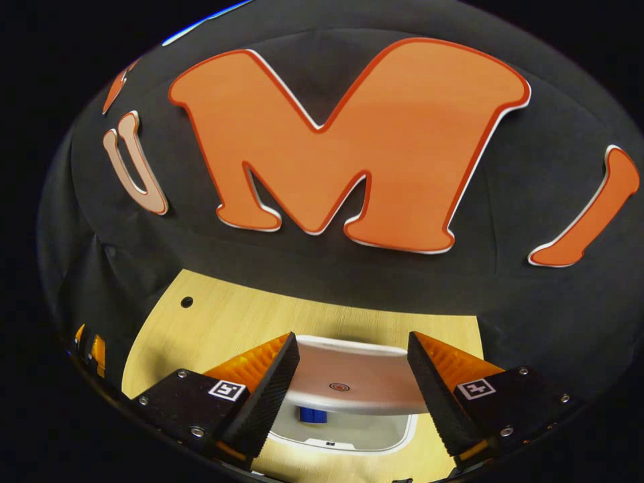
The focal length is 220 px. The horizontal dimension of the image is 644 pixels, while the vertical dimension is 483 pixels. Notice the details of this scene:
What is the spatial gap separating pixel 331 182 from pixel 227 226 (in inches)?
8.68

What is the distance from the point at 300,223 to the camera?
28.1cm

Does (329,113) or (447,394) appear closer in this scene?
(447,394)

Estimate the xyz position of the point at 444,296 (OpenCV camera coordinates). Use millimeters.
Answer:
(262, 135, 396)

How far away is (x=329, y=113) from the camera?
0.504 ft

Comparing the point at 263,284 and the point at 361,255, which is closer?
the point at 361,255

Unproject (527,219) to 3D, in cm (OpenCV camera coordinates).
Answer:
(25.2, -3.5, 17.3)

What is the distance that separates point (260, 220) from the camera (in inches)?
11.68

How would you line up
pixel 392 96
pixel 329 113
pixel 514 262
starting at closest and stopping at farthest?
pixel 392 96, pixel 329 113, pixel 514 262

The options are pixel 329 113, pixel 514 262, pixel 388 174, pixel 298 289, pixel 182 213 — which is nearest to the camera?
pixel 329 113

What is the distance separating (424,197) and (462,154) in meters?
0.066

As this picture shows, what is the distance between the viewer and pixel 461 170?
159mm

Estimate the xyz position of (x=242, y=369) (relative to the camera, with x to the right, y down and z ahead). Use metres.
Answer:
(-0.047, 0.078, 0.093)

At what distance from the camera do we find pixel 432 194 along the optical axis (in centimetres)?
19.1

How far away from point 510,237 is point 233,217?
1.317ft

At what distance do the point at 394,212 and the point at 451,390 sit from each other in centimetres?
20.2

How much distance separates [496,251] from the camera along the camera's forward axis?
23.5cm

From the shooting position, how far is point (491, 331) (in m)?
0.486

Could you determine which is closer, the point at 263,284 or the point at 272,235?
the point at 272,235

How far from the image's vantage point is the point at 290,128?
172mm

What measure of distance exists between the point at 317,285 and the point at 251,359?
1.236 feet

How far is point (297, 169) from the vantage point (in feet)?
0.688

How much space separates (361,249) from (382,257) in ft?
0.121
